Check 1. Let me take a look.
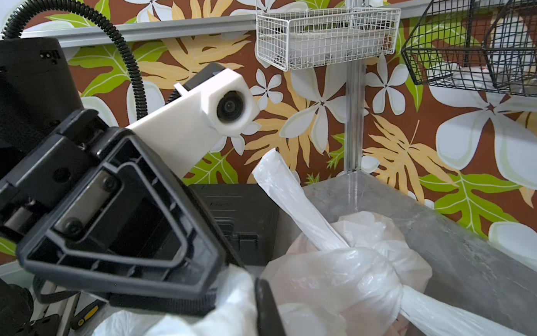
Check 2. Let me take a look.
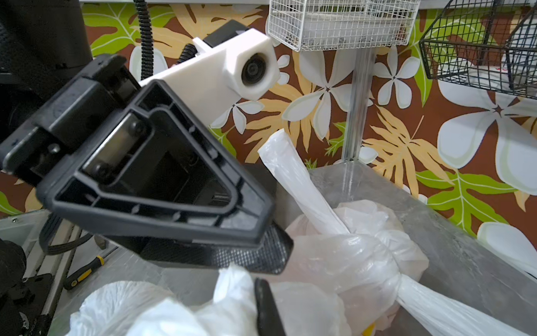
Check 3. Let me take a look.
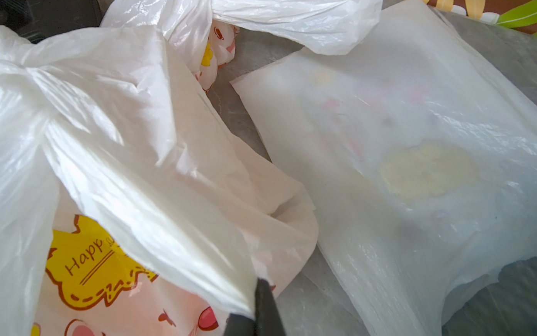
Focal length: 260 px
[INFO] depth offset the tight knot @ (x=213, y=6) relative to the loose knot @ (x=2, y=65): 145 millimeters
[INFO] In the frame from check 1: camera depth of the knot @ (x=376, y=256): 267 millimeters
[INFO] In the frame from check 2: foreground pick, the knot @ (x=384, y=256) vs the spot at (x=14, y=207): the knot @ (x=384, y=256)
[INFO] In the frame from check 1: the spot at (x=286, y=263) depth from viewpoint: 301 millimeters
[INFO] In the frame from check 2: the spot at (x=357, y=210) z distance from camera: 343 millimeters
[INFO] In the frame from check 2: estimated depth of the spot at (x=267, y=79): 169 millimeters
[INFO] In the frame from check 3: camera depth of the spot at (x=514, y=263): 276 millimeters
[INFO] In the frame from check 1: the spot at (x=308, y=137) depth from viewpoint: 753 millimeters
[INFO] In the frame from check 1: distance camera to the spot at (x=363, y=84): 728 millimeters
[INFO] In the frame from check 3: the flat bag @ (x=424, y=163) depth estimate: 316 millimeters
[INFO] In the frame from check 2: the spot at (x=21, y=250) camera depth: 315 millimeters
